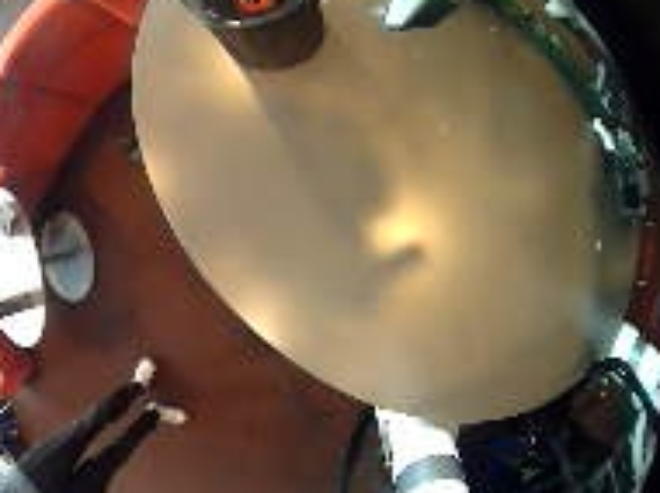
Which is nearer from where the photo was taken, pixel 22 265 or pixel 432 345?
pixel 432 345

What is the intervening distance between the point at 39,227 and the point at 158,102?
1848 mm

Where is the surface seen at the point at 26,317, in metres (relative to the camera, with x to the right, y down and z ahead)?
(-1.423, 0.285, 0.633)

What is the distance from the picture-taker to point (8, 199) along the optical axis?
1.905 feet

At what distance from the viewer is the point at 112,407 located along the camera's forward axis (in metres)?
0.796

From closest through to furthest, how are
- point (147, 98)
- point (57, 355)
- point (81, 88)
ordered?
1. point (147, 98)
2. point (81, 88)
3. point (57, 355)

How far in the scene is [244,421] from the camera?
1.151 m

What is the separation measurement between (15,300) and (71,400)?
1.499 metres

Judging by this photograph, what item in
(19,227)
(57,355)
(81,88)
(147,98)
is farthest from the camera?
(57,355)

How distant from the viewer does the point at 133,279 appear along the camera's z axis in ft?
3.537

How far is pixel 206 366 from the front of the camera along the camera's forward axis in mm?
1121

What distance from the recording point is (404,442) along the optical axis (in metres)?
0.304

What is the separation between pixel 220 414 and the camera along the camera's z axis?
45.16 inches

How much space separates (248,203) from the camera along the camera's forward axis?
28.9 centimetres

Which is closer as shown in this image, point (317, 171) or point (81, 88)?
point (317, 171)

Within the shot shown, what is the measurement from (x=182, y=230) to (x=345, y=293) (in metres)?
0.211

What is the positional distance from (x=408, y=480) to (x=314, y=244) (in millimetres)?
292

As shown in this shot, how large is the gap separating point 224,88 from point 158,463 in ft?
7.525

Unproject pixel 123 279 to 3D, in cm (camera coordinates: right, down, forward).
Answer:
(-107.7, 14.1, 107.7)

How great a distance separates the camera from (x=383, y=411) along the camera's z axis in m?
0.372

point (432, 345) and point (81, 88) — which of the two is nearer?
point (432, 345)

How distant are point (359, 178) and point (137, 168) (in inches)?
48.64

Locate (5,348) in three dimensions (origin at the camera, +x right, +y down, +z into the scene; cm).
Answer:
(-258.2, 75.0, 86.5)
